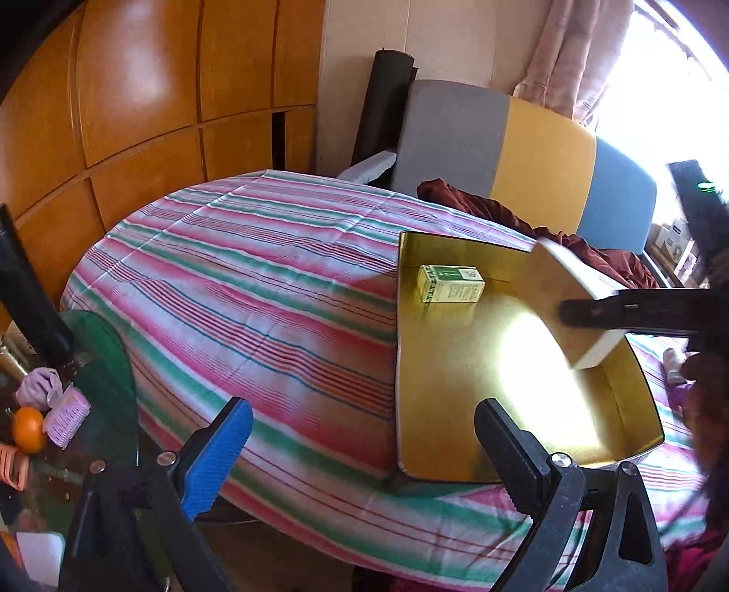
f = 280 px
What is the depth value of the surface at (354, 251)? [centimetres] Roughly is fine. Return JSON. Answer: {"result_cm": 37}
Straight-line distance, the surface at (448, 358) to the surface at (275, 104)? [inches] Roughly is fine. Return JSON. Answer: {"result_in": 45}
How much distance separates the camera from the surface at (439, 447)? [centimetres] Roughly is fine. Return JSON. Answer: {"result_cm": 19}
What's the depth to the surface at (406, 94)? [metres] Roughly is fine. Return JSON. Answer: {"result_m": 0.85}
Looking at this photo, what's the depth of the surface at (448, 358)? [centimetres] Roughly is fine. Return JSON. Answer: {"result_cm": 25}
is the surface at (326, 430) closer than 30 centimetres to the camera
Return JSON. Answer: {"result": true}
